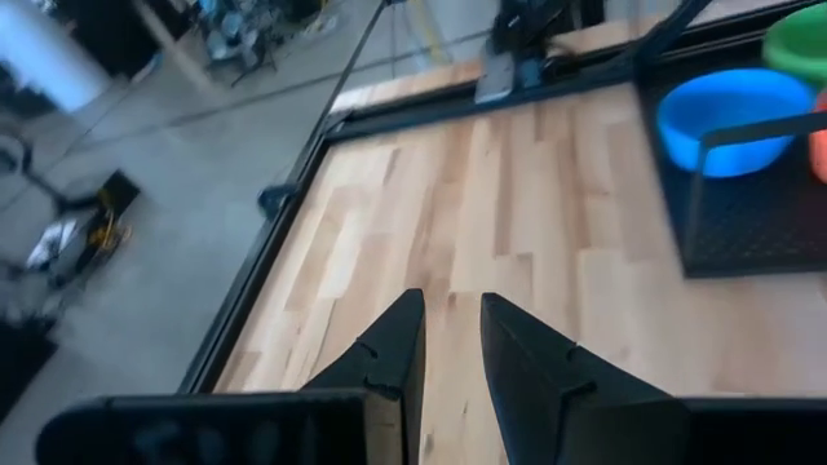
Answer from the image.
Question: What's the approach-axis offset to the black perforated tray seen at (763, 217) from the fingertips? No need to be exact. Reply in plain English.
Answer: About 10 inches.

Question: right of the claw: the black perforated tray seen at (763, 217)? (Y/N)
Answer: Y

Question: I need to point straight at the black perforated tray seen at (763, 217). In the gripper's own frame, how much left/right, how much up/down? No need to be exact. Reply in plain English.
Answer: Move the gripper 12 inches to the right and 2 inches down.

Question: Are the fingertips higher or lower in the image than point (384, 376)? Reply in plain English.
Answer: The fingertips are higher in the image.

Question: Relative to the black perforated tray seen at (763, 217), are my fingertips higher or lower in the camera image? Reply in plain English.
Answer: In the camera image, the fingertips appear lower than the black perforated tray seen at (763, 217).

